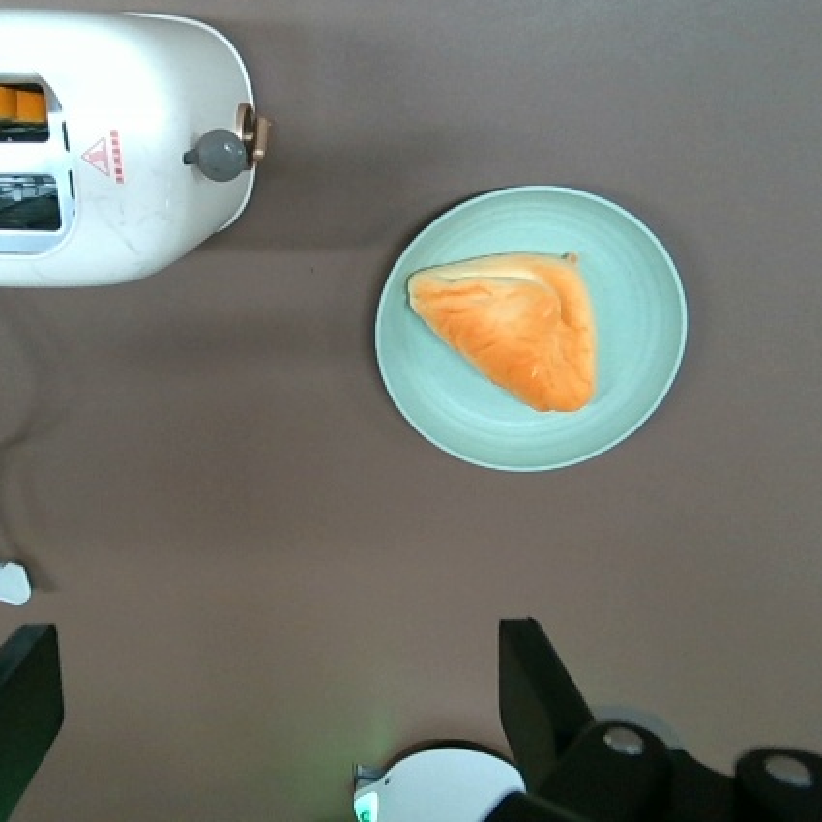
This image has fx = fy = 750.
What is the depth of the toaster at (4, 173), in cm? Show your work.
Real size ~ 12.7 cm
Endpoints: (4, 10), (4, 285)
Size in the image = 285 - 10 = 275 px
Depth = focal length * real size / size in the image = 750 * 12.7 / 275 = 34.6 cm
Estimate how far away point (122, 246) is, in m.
0.354
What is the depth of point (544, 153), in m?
0.467
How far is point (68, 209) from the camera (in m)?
0.354
